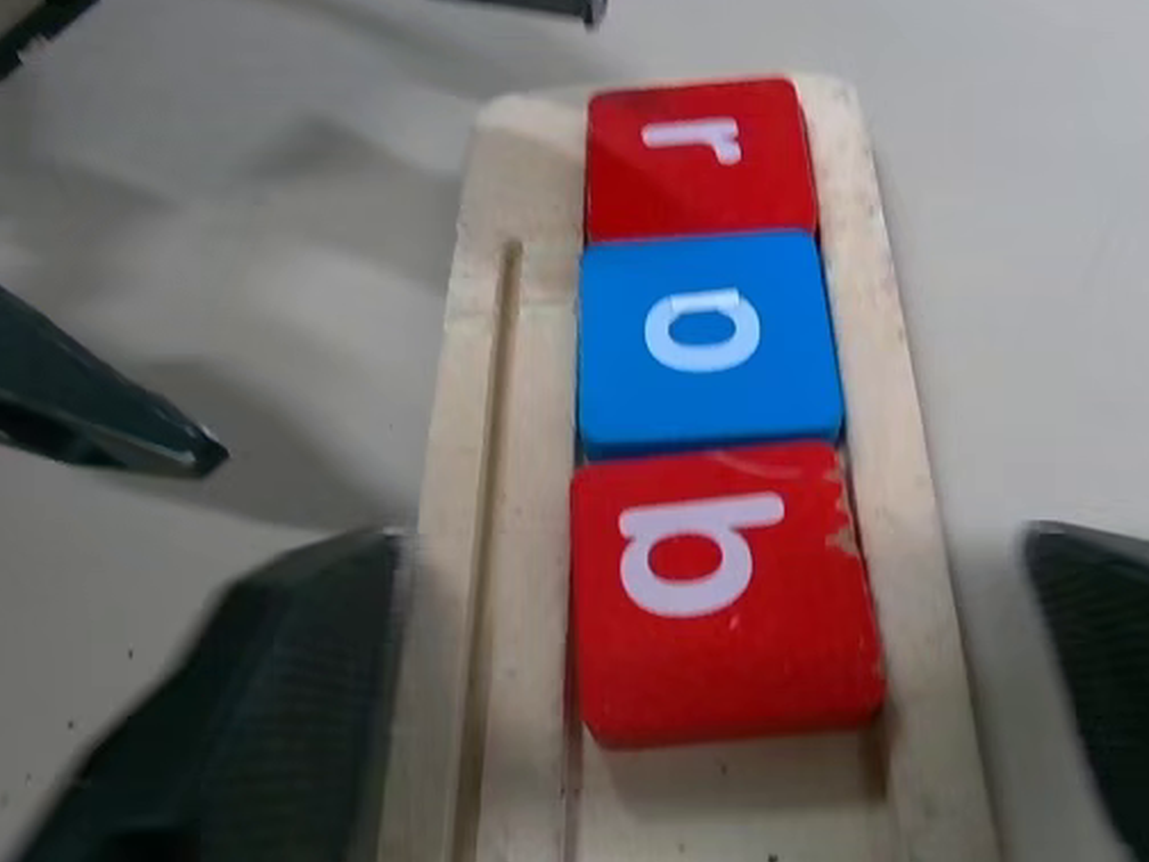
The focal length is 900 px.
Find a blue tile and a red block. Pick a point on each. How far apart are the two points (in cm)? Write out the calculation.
Blue tile: at (707, 347), depth ≈ 11.2 cm
Red block: at (721, 596), depth ≈ 9.3 cm
Gap in the image plane ≈ 2.8 cm
Depth gap = 11.2 - 9.3 = 1.9 cm
Straight-line distance = sqrt(gap in the image plane^2 + depth gap^2) = sqrt(2.8^2 + 1.9^2) = 3.4 cm
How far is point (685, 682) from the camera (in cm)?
8.9
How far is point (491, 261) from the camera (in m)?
0.13
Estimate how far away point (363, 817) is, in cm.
9.4
